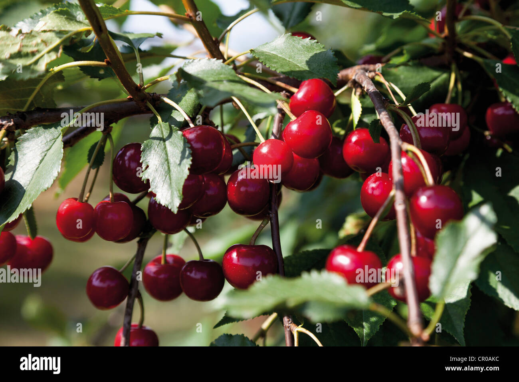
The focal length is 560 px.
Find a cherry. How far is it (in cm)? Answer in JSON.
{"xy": [354, 264], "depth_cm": 19.1}
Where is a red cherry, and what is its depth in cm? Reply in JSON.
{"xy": [248, 264], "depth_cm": 24.7}
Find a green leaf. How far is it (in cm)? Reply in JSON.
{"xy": [461, 253], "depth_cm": 17.1}
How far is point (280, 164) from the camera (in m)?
0.248
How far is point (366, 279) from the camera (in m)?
0.193
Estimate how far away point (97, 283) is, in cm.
30.8
